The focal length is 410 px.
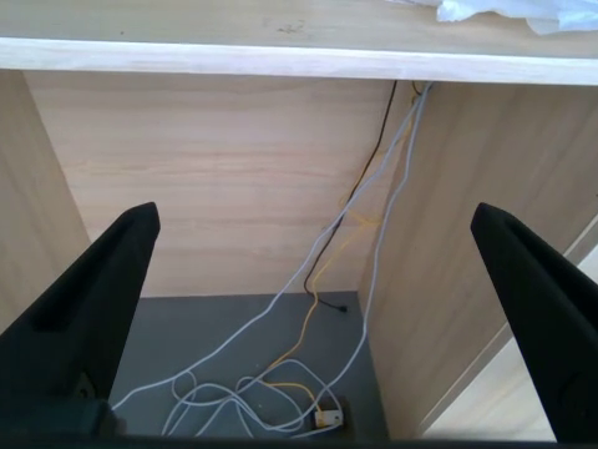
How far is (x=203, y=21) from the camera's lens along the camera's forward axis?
0.264m

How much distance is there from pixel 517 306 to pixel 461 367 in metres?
0.612

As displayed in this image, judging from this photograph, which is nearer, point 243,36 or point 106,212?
point 243,36

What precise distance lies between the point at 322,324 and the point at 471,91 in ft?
2.260

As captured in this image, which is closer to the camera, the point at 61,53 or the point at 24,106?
the point at 61,53

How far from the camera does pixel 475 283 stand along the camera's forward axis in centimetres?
61.1

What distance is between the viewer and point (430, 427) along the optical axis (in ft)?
2.481

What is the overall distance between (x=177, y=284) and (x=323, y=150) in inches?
21.56

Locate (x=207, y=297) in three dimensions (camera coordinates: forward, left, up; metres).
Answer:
(1.118, 0.251, -0.202)

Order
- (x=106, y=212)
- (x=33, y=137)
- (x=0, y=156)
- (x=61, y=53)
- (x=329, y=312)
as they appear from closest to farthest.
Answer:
(x=61, y=53) → (x=0, y=156) → (x=33, y=137) → (x=106, y=212) → (x=329, y=312)

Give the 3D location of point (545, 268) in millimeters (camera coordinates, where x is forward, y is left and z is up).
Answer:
(104, -61, -11)

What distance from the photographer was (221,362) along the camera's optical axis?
100.9 cm

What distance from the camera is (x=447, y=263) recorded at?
68.5cm

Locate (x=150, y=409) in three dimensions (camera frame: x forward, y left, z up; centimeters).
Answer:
(93.2, 34.5, -42.9)

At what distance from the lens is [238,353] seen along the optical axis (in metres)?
1.026

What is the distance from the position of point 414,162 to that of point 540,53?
1.689 feet

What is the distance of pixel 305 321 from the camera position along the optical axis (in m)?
1.092

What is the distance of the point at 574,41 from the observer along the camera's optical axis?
29.5cm

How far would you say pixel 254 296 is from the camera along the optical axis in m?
1.128

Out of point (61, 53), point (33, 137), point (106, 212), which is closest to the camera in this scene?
point (61, 53)

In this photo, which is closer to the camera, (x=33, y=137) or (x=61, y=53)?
(x=61, y=53)

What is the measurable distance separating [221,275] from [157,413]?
355 mm

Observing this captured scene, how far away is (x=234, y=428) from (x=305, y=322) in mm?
311
